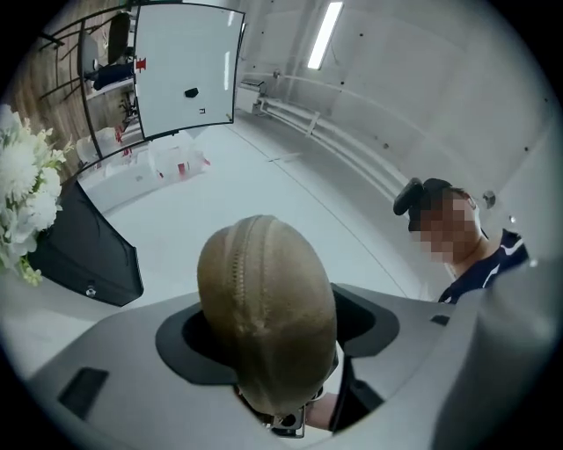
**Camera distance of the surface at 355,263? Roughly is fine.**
1.02 m

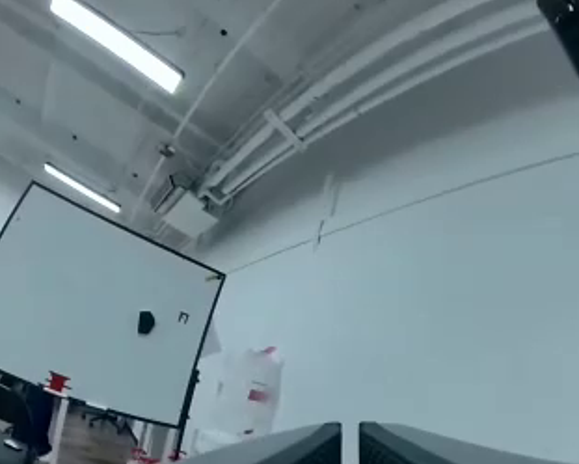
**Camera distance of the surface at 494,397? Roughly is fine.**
0.61 m

